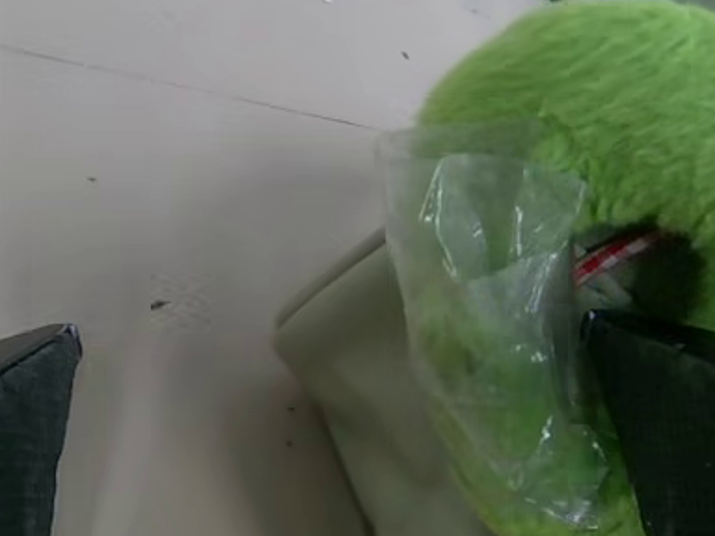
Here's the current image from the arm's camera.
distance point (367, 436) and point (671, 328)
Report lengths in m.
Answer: 0.059 m
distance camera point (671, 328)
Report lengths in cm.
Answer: 9.5 cm
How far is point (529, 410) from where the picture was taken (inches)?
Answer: 3.8 in
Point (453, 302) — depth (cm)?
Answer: 9.5 cm
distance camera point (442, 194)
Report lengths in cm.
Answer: 9.5 cm
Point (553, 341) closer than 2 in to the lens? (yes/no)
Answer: No
